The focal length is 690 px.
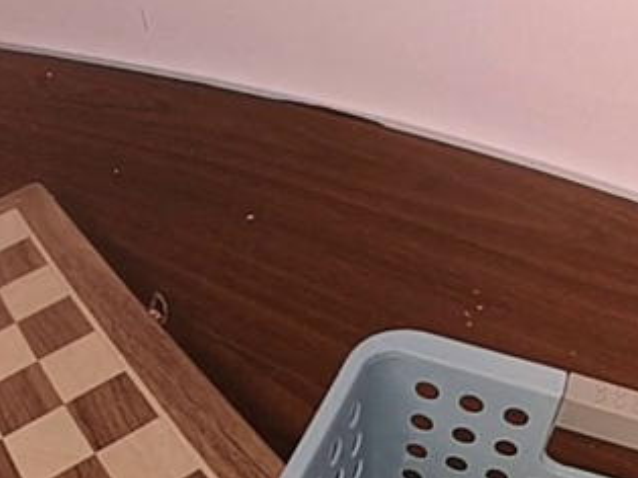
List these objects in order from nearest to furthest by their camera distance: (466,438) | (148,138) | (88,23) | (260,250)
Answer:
1. (466,438)
2. (260,250)
3. (148,138)
4. (88,23)

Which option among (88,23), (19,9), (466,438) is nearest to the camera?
(466,438)

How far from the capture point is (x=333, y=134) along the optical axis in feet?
1.55

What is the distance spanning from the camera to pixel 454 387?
8.12 inches

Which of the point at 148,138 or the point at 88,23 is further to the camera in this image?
the point at 88,23

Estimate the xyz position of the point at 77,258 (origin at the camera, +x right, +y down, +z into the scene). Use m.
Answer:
(-0.124, 0.008, 0.339)

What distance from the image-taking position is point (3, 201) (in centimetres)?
38.3

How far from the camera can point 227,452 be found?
0.25 m

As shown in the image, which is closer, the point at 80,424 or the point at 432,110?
the point at 80,424

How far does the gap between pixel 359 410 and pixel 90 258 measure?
0.621 feet

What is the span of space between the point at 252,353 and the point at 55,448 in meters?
0.10

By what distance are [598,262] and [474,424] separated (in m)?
0.19

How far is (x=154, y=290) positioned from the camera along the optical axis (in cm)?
35.3

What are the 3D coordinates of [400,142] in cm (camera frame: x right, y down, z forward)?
(5.5, -6.6, 46.5)

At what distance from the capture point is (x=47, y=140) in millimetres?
488

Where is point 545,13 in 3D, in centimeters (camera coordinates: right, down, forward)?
(14.4, -14.6, 40.9)

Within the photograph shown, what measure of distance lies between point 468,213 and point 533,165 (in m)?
0.10

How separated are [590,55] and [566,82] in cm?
2.6

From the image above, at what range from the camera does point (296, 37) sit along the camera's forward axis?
51.9cm

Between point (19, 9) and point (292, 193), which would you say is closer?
point (292, 193)

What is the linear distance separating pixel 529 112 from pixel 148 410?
0.33 metres

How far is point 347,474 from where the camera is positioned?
213 mm

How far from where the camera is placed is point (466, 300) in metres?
0.34
